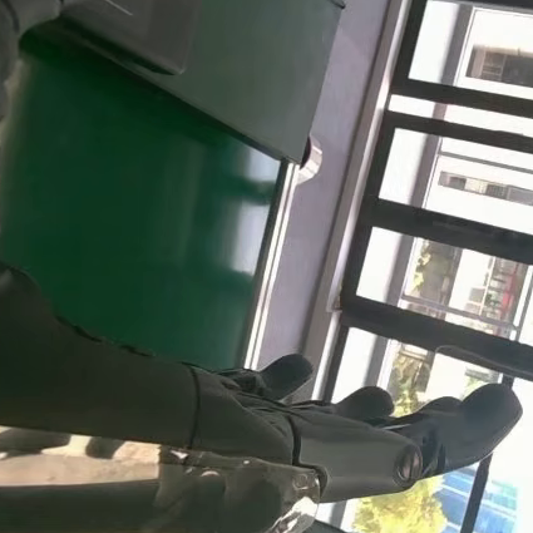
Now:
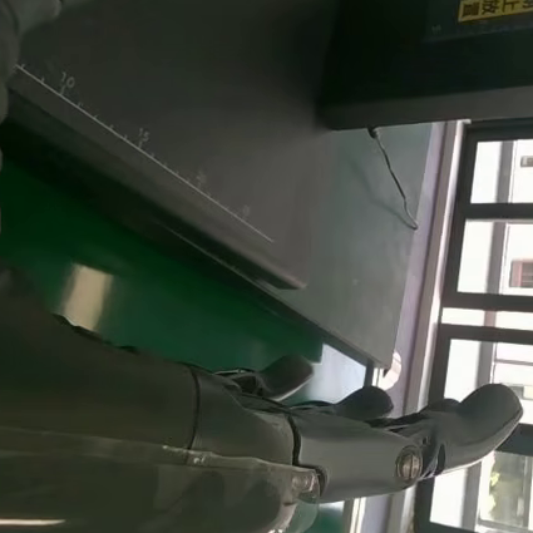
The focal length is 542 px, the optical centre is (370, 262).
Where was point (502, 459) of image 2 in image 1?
[435, 246]
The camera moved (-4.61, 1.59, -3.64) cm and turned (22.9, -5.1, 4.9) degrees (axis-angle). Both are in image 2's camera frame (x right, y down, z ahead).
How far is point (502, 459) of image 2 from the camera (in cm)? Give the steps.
Same point in image 1: (435, 246)
Lens distortion: small
Without the rotation = (435, 246) rotated by (-22.9, 5.1, -4.9) degrees = (500, 465)
Disparity in y = 465 − 459 = 6 px, too small to triangulate
Depth ≈ 262.8 cm
